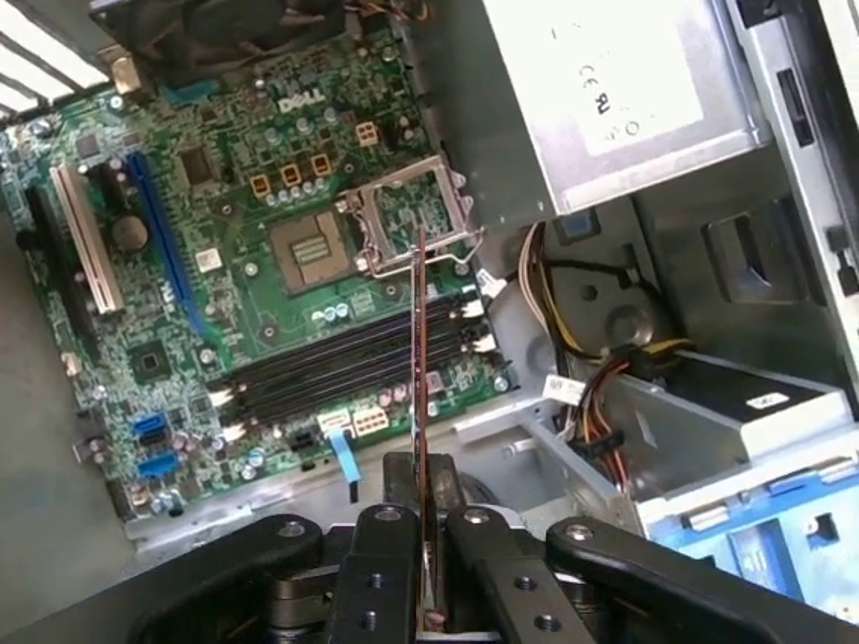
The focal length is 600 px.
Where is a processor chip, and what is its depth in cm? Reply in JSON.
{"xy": [310, 254], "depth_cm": 34.8}
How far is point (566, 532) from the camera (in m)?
0.11
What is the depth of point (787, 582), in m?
0.21
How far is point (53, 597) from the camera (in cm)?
27.8
